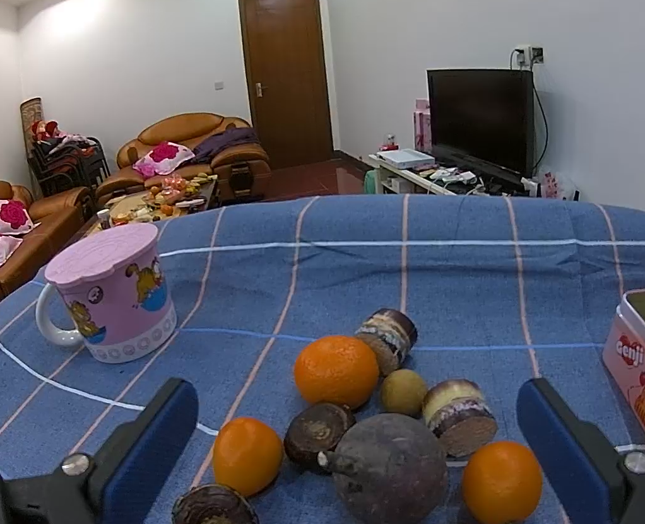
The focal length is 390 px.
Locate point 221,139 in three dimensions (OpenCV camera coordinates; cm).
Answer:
(-94.0, -111.8, 334.8)

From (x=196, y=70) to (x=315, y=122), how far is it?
1.48 meters

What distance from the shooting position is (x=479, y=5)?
1.51 meters

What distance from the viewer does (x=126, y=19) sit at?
317.5 cm

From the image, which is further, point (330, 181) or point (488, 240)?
point (330, 181)

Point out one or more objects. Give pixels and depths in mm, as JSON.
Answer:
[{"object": "blue checked cloth", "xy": [493, 251], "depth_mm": 279}, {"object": "pink lidded mug", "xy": [115, 301], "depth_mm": 250}, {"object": "large dark purple fruit", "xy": [390, 473], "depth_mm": 124}]

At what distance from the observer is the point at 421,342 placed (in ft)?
0.83

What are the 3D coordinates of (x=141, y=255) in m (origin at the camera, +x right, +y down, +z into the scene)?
(-0.132, -0.005, 0.260)

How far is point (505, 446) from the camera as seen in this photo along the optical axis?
0.14 metres

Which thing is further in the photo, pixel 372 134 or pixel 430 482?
pixel 372 134

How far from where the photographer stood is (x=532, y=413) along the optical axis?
8.7cm

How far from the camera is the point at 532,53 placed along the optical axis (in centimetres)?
127.8

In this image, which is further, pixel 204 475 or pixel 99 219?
pixel 99 219

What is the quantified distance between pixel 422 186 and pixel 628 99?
1080mm

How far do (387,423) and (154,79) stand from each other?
14.258ft

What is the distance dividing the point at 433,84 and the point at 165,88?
9.880 feet

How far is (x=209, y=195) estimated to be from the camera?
201.2cm

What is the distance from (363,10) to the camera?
111.39 inches
